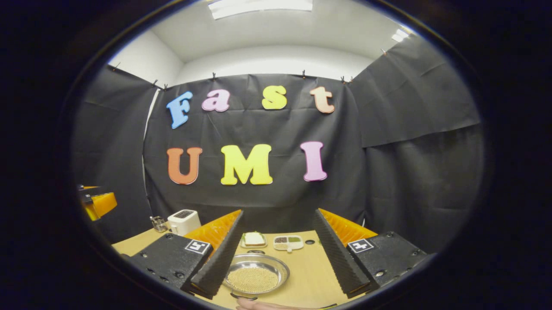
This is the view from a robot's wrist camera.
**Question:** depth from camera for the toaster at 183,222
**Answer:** around 21.2 inches

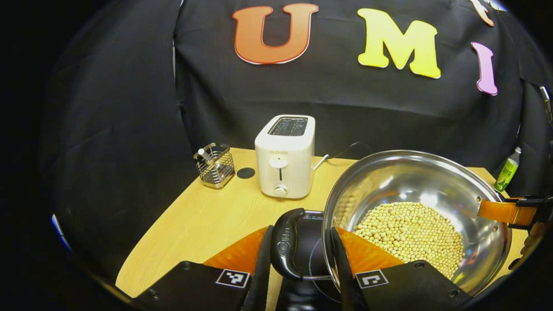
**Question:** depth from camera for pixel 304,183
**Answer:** around 15.3 inches

